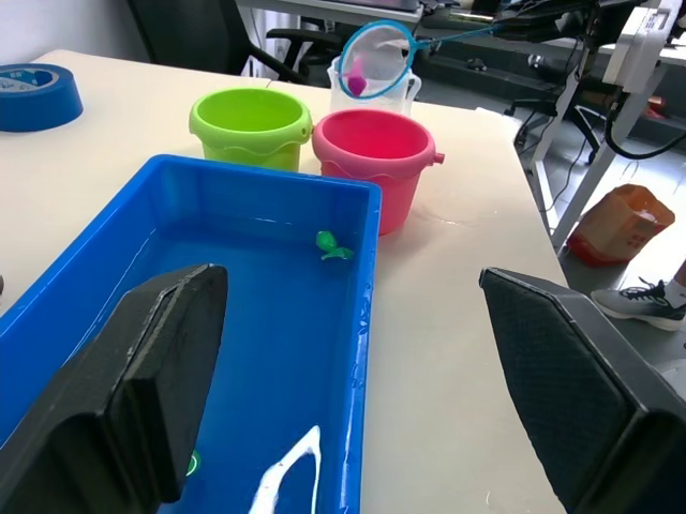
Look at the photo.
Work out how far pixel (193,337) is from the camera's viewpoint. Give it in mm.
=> 72
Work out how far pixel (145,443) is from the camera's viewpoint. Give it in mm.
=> 60
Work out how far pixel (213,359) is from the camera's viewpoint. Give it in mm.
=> 86
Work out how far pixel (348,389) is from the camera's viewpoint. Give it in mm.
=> 211
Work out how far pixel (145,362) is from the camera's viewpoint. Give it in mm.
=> 57
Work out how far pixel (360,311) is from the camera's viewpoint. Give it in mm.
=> 248
